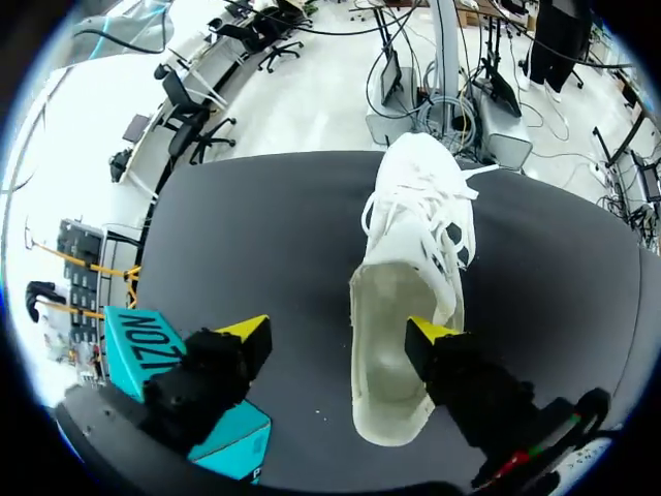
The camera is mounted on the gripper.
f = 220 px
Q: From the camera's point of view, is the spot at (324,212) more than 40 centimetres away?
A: No
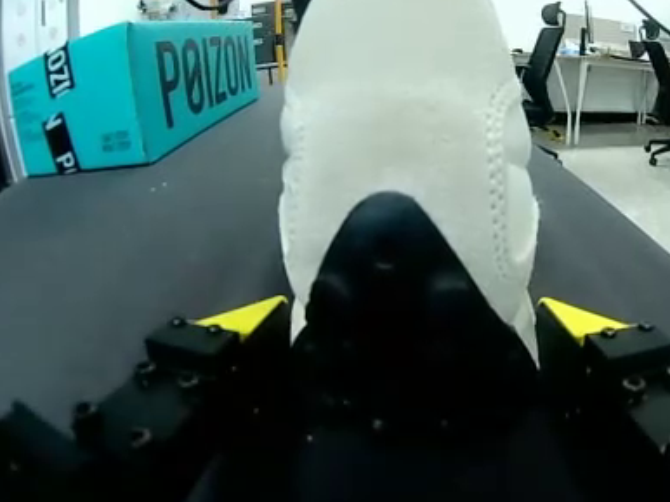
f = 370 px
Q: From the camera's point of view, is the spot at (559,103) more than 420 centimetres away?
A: No
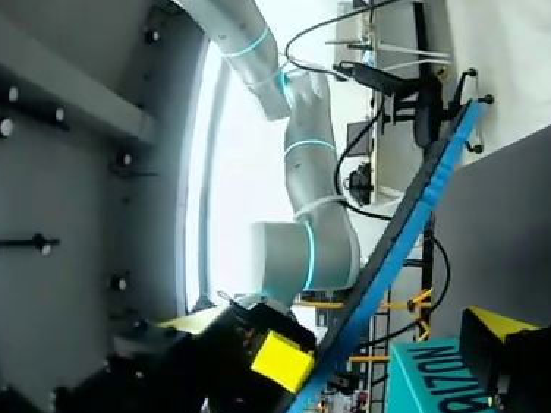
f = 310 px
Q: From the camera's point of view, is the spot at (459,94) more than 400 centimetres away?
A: No
